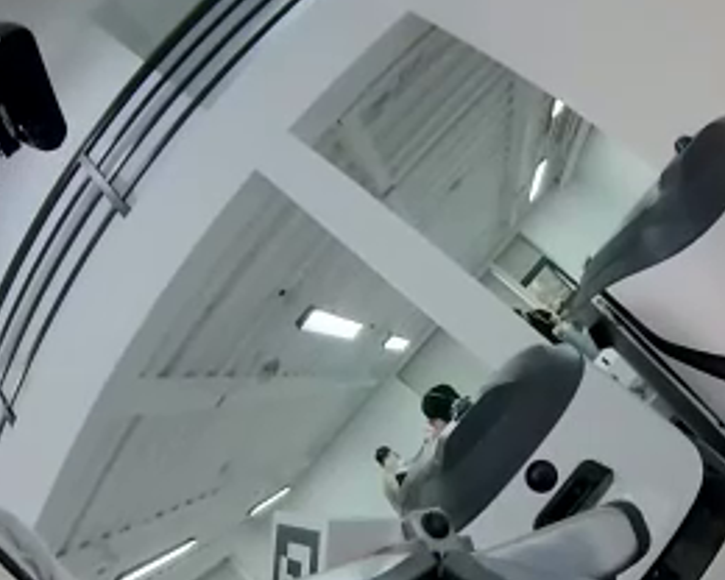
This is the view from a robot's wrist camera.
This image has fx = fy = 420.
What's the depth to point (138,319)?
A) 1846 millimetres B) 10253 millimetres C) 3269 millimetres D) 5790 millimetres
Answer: A
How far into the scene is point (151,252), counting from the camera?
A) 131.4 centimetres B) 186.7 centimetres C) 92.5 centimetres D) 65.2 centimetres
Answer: B
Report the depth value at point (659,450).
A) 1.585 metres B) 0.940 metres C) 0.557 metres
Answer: C
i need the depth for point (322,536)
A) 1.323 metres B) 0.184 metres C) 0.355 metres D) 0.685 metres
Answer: B
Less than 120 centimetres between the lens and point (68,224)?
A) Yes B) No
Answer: B
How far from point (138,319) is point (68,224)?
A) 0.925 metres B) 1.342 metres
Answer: A
